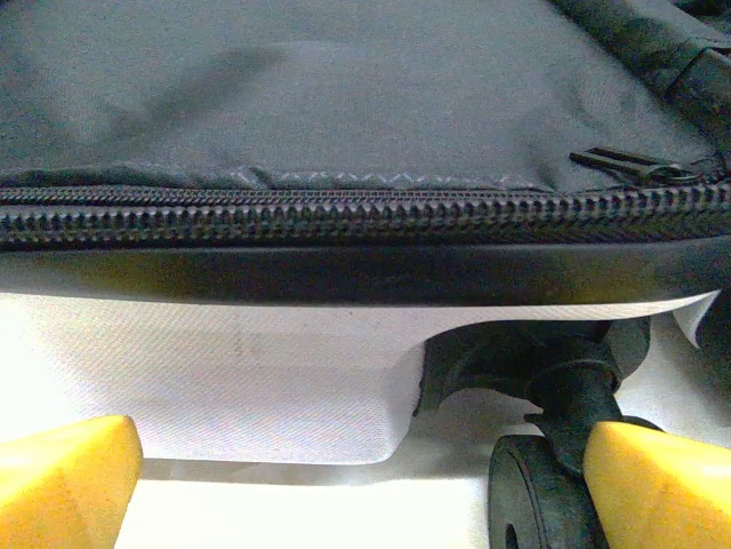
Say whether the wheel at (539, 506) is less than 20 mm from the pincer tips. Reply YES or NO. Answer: NO
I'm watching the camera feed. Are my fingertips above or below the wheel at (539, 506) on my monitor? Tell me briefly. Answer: The fingertips appear above the wheel at (539, 506) in the image.
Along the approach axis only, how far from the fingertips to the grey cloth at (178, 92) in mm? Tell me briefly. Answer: I'd say 121 mm.
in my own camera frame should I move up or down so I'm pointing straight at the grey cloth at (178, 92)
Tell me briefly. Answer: It's up.
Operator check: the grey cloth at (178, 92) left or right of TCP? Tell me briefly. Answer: From what I can see, left.
